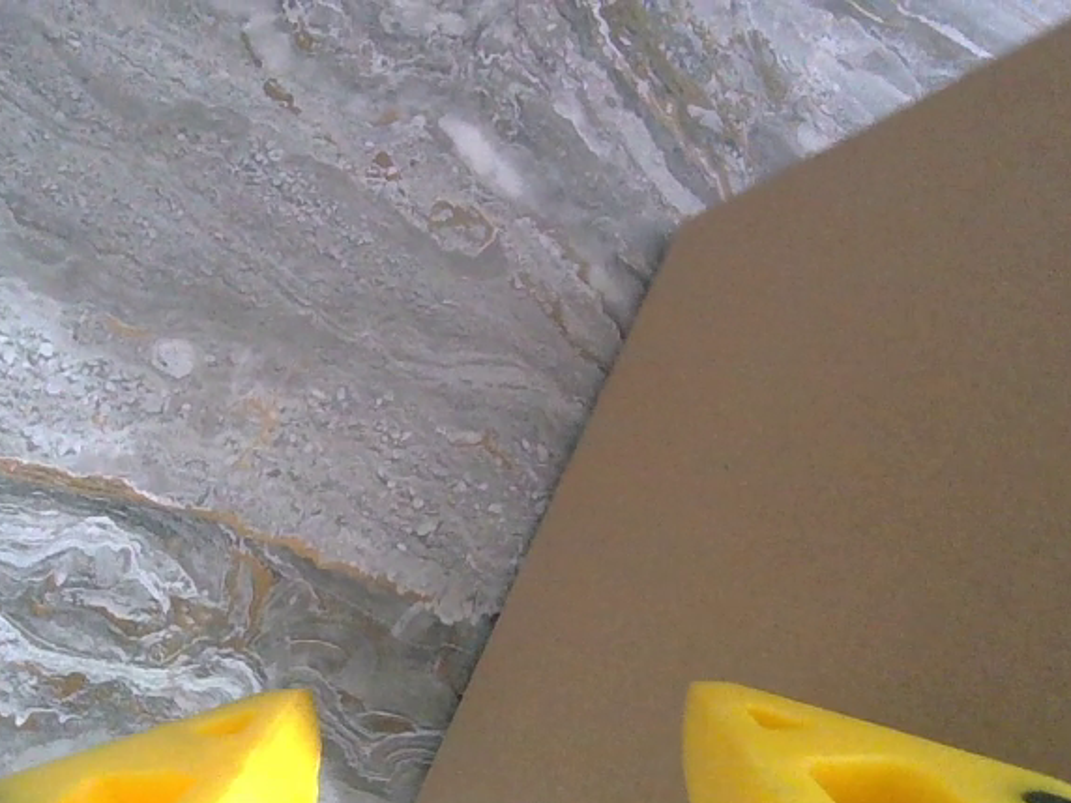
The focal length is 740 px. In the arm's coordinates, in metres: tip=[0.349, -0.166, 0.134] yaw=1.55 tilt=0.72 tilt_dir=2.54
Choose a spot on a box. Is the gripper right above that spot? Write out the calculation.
Box: pixel (817, 500)
Where the gripper would land: (311, 633)
Error right in the picture ≈ 0.061 m
Error up in the picture ≈ 0.030 m
Picture right, in the arm's axes = (cos(yaw), sin(yaw)) = (cos(1.55), sin(1.55)) = (0.021, 1.000)
Picture up, in the arm's axes = (-sin(yaw), cos(yaw)) = (-1.000, 0.021)
Move = error right × picture right + error up × picture up = 0.061 × (0.021, 1.000) + 0.030 × (-1.000, 0.021) = (-0.029, 0.062) m
Target = tip + move = (0.349, -0.166) + (-0.029, 0.062) = (0.320, -0.104) m
Distance to move = √((-0.029)² + 0.062²) = 0.068 m
Lined up (within 0.02 m)? 0.068 ≥ 0.02, so no
